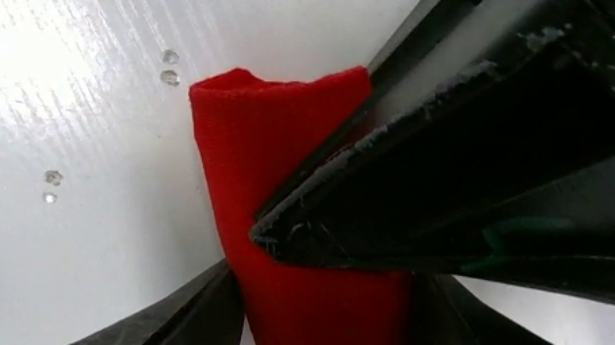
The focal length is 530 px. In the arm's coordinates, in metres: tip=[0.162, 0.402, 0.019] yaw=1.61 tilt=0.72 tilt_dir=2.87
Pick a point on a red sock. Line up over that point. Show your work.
Red sock: pixel (328, 328)
Where the gripper would land: (328, 269)
Error right in the image ≈ -0.005 m
Error up in the image ≈ -0.007 m
Image right, in the arm's axes = (cos(yaw), sin(yaw)) = (cos(1.61), sin(1.61)) = (-0.039, 0.999)
Image up, in the arm's axes = (-sin(yaw), cos(yaw)) = (-0.999, -0.039)
Move = error right · image right + error up · image up = -0.005 · (-0.039, 0.999) + (-0.007) · (-0.999, -0.039) = (0.007, -0.005) m
Goal = tip + move = (0.162, 0.402) + (0.007, -0.005) = (0.169, 0.397) m
Distance to move = √(0.007² + (-0.005)²) = 0.009 m
Lined up to begin with (within 0.02 m)? 0.009 < 0.02, so yes
